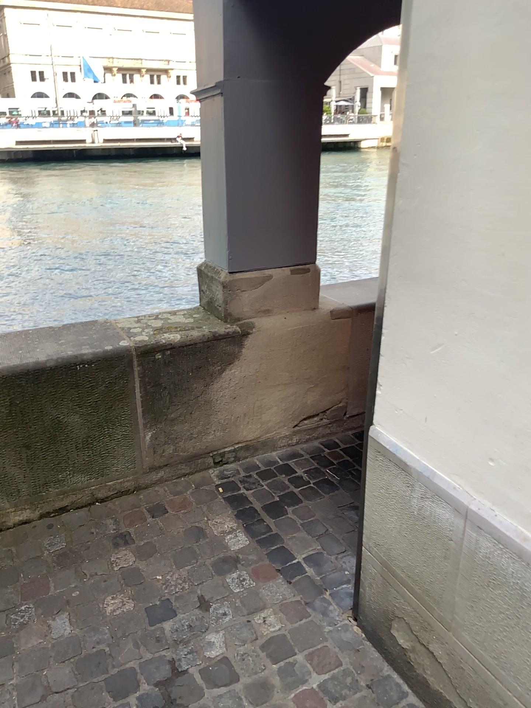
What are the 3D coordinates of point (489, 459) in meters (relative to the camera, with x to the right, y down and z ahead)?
(0.49, 0.25, 1.29)

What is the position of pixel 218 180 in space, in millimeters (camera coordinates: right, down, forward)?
(-195, -706, 2496)

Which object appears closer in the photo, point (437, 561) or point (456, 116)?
point (456, 116)

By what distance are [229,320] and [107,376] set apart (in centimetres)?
61

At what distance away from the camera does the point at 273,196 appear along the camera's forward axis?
8.46ft

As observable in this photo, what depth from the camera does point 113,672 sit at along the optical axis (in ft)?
5.73

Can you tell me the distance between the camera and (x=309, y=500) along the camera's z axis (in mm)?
2523

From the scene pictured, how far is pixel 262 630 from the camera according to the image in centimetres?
188

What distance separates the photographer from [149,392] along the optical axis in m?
2.50

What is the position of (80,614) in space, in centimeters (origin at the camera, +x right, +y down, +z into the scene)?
(-61, 89, 196)

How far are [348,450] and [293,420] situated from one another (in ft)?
1.02

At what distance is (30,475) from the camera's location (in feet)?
7.75

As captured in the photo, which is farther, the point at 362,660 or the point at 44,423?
the point at 44,423

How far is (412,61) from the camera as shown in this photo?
4.47 ft

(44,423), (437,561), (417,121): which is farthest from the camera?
(44,423)

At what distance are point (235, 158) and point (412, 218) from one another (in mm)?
1222

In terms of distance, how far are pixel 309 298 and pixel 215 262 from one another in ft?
1.57

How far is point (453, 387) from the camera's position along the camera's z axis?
1.36 meters

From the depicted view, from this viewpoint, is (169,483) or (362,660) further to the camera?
(169,483)

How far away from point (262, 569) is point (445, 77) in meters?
1.69

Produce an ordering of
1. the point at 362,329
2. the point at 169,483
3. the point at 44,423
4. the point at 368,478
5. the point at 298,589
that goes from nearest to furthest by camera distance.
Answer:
the point at 368,478
the point at 298,589
the point at 44,423
the point at 169,483
the point at 362,329

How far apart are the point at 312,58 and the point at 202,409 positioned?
5.17 feet

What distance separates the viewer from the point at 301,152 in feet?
8.34
